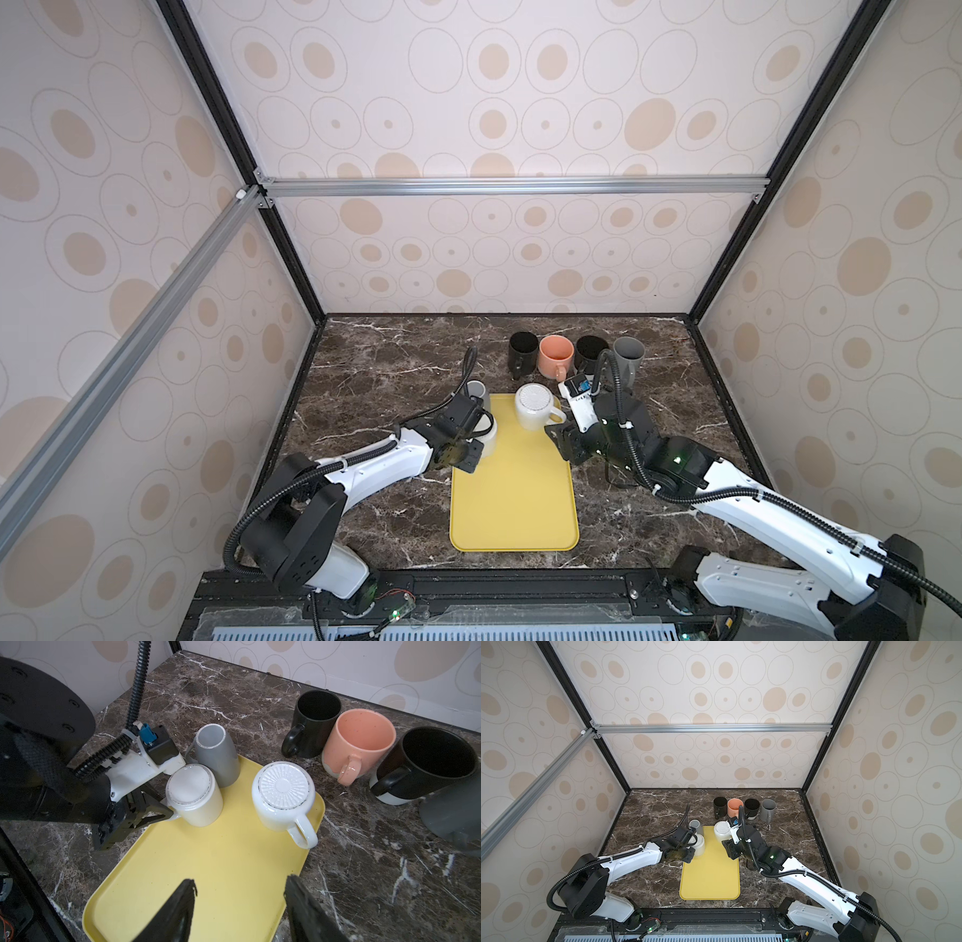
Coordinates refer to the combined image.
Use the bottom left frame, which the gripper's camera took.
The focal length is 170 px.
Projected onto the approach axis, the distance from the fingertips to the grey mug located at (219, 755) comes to 9in.
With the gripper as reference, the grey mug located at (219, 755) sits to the left.
